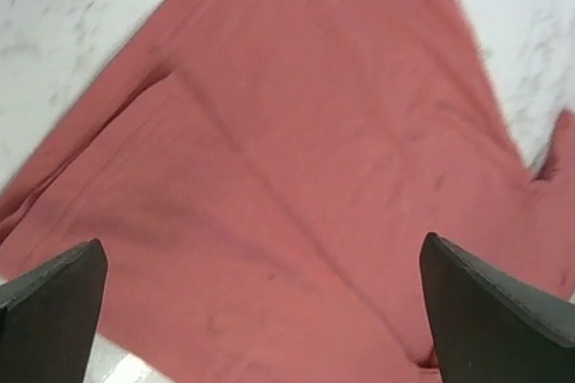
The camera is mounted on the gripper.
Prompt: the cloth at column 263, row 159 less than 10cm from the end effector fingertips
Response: Nope

